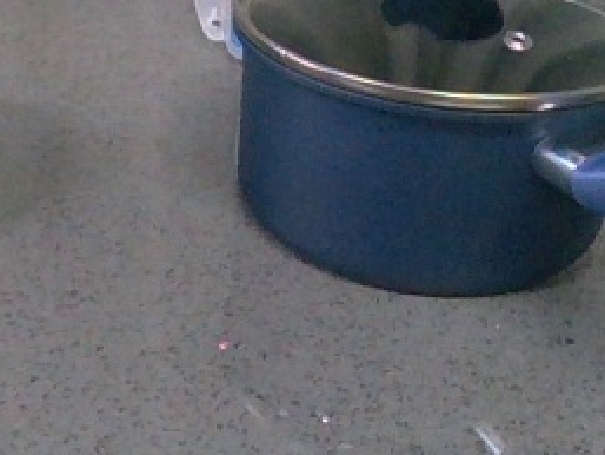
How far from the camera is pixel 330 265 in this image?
0.382 metres

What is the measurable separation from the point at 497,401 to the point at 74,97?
285mm

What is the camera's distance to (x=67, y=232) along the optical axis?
15.47 inches

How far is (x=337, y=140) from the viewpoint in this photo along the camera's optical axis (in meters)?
0.348

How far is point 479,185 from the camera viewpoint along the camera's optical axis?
0.344 metres

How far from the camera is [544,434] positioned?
32.2 cm

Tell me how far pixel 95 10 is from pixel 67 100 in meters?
0.139

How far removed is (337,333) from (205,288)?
55mm

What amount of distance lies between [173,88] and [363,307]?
0.208 meters

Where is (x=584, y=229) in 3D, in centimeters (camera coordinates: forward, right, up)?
(38.1, 10.7, 0.0)

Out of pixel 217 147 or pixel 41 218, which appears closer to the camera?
pixel 41 218

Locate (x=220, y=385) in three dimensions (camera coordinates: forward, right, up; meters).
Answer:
(0.324, -0.029, -0.054)

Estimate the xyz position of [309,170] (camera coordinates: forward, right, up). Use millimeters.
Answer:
(364, 2, 22)

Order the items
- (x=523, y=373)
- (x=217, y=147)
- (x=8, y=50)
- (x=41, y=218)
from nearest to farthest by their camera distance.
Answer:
(x=523, y=373) → (x=41, y=218) → (x=217, y=147) → (x=8, y=50)

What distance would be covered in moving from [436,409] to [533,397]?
0.035 meters

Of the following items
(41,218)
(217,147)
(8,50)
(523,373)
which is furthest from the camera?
(8,50)

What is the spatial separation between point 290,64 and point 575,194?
107 mm

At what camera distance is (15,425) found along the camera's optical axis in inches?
11.75

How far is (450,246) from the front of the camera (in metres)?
0.361

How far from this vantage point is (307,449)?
0.305 metres

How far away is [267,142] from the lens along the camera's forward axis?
1.253ft
